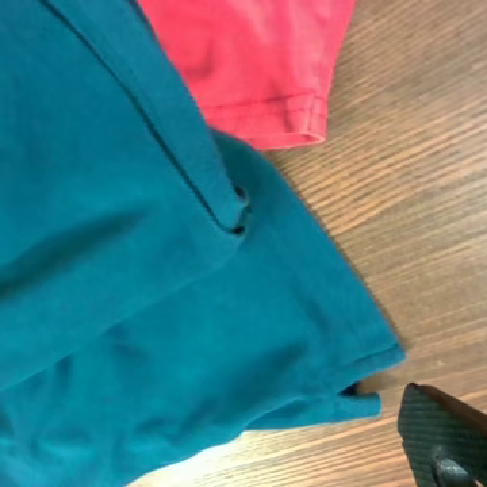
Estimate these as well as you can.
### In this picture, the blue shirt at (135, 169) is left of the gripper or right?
Left

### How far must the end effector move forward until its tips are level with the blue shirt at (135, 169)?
11.1 cm

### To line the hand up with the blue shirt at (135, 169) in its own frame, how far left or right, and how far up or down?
Left by 2.7 cm / up by 2.1 cm

